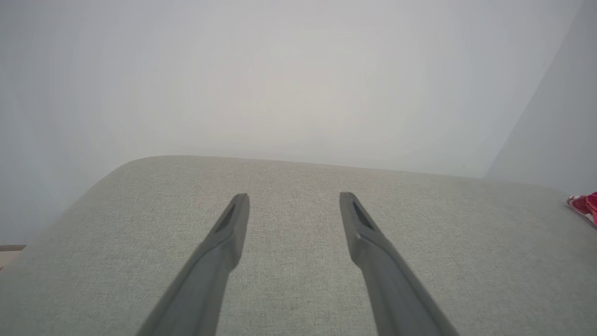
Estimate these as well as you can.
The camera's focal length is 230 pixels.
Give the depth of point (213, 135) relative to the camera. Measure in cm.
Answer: 61.8
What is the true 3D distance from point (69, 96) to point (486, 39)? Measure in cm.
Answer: 103.8
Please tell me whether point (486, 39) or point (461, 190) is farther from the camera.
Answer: point (486, 39)
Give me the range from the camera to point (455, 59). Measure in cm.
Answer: 55.8
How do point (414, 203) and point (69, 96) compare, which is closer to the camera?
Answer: point (414, 203)
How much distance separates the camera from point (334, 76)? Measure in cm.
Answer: 56.1
